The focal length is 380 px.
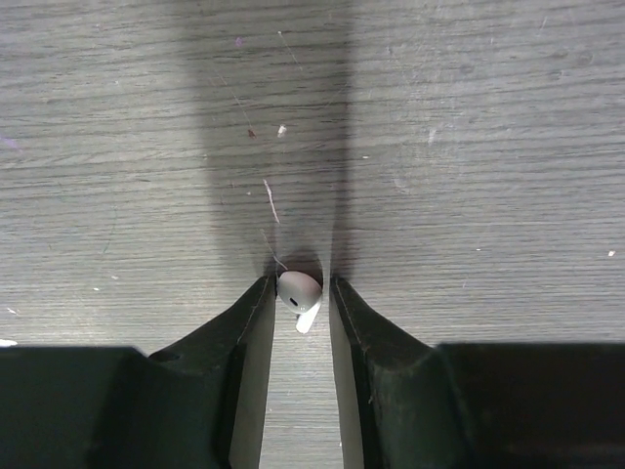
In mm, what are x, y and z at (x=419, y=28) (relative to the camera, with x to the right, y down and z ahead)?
(28, -53, 95)

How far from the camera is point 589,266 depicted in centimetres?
14.0

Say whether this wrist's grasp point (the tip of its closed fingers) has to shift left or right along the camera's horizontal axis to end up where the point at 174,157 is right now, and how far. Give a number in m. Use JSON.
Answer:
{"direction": "left", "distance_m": 0.039}

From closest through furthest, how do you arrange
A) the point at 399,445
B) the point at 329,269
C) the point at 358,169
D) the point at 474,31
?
the point at 399,445 → the point at 474,31 → the point at 358,169 → the point at 329,269

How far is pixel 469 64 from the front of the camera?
100 millimetres

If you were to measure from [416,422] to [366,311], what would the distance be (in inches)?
2.45

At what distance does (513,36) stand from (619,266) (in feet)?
0.324

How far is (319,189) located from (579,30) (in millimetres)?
79

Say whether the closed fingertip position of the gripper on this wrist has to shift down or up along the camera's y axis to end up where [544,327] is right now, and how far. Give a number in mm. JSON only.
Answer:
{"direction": "down", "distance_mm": 20}

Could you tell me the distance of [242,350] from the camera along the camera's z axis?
3.14 inches

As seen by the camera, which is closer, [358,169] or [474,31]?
[474,31]

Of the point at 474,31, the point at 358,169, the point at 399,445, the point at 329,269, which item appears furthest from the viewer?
the point at 329,269

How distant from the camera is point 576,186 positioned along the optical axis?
0.120 metres

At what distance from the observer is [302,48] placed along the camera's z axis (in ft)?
0.323

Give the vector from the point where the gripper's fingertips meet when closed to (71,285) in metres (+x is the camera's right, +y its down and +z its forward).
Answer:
(-0.094, 0.001, 0.005)

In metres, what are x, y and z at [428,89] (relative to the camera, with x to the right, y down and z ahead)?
(0.033, -0.041, 0.104)

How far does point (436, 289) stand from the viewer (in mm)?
150

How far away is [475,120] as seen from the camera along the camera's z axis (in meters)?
0.109

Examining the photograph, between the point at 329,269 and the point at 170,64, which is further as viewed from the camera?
the point at 329,269

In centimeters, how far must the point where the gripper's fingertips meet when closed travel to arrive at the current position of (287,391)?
7.7

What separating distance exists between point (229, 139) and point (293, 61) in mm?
29

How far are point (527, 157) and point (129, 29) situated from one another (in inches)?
4.61

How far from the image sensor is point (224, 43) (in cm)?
9.8

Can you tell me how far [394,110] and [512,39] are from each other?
3.3 centimetres

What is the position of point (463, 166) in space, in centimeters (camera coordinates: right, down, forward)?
(4.8, -2.2, 11.7)

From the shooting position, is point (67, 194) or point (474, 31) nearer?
point (474, 31)

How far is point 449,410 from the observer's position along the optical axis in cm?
3.4
